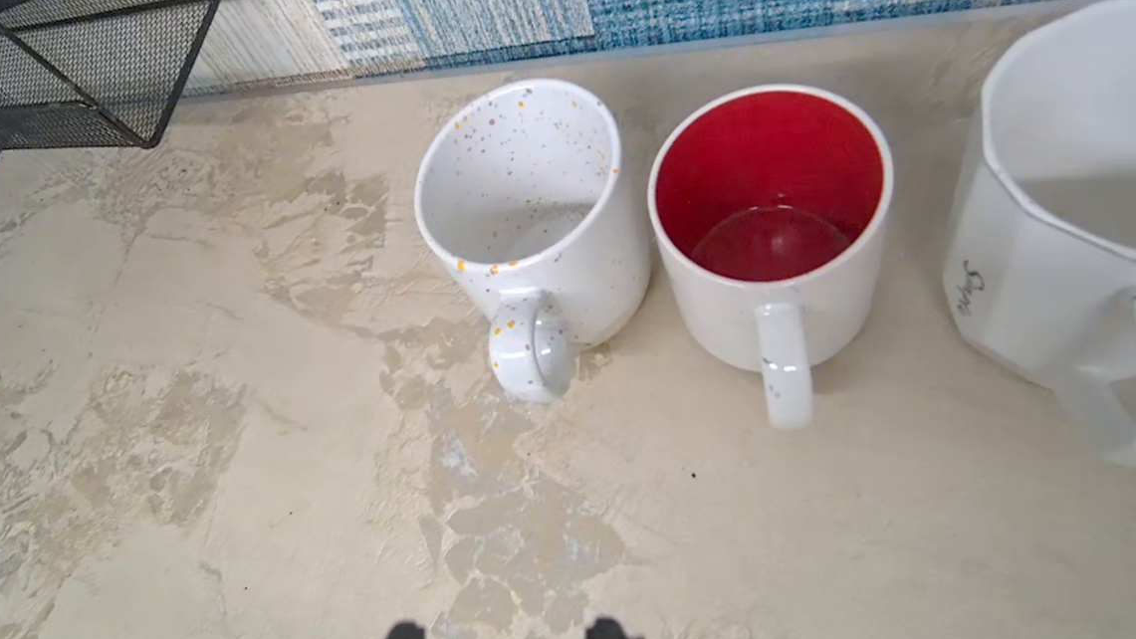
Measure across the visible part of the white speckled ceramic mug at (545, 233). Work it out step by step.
Actual size ≈ 7.3 cm
Edge pixels: (456, 280), (627, 191)
Size in the image = √((627 − 456)² + (280 − 191)²) = 193 px
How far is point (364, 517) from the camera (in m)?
0.332
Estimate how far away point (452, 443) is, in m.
0.333
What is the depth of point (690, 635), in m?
0.259
